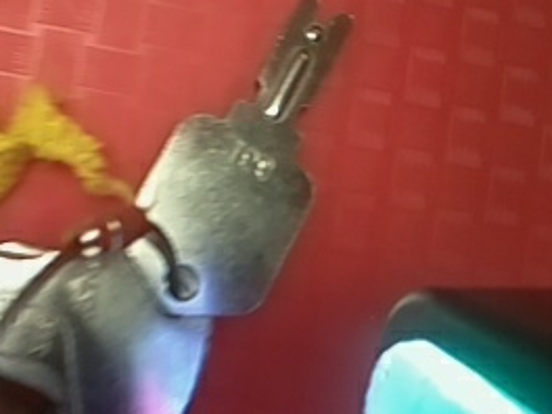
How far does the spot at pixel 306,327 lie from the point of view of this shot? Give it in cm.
11.2
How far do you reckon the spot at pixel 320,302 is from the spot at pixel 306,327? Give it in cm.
0.4
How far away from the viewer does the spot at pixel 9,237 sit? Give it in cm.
9.7
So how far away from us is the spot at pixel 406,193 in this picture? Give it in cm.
11.6
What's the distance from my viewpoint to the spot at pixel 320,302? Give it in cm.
11.3
